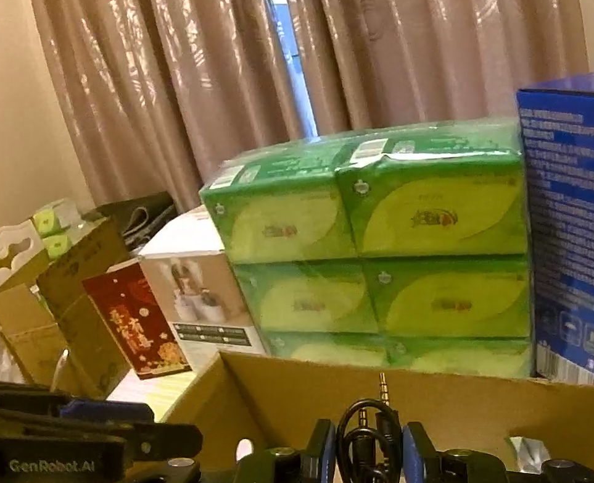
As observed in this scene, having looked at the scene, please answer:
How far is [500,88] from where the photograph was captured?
1.082 meters

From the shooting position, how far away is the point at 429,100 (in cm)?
119.7

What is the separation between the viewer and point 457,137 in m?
0.315

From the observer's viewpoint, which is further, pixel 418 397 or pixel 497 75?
pixel 497 75

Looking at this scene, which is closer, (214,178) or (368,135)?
(368,135)

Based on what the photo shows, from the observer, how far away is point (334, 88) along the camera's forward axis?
4.142 ft

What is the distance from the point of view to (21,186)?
165.1 cm

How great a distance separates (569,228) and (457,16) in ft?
3.247

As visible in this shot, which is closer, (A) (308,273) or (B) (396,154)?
(B) (396,154)

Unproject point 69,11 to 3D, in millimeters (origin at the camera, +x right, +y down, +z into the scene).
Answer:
(-917, -931, 1498)

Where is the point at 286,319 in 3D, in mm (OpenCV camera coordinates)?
(-11, 75, 443)

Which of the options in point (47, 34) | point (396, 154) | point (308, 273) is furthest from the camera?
point (47, 34)

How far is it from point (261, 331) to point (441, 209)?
9.23 inches

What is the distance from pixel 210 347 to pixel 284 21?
1.055 meters

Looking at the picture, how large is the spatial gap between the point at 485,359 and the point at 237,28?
1245mm

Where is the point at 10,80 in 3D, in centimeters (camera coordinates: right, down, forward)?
(-121.1, -71.5, 158.0)

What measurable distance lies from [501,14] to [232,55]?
0.782 meters

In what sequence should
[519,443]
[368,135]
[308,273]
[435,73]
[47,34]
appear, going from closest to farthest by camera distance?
[519,443], [368,135], [308,273], [435,73], [47,34]

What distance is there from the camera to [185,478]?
7.8cm

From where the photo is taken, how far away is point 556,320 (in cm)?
33.9

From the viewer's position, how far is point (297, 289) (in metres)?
0.418

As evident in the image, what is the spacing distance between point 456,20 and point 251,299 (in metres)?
1.000

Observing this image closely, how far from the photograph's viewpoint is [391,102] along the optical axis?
4.111ft
